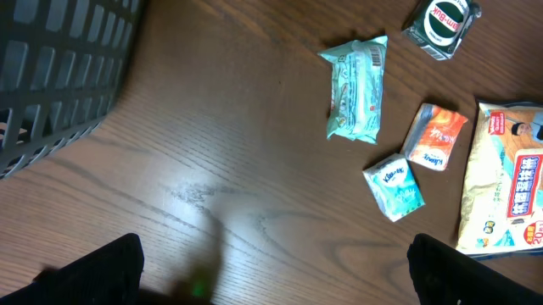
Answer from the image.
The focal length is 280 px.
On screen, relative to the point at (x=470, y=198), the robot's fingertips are lower.
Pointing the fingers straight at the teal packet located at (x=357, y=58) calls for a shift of 9 cm right and 3 cm up.
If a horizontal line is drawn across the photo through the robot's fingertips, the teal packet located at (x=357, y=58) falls above it.
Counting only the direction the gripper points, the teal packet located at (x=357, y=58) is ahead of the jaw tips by 24 cm.
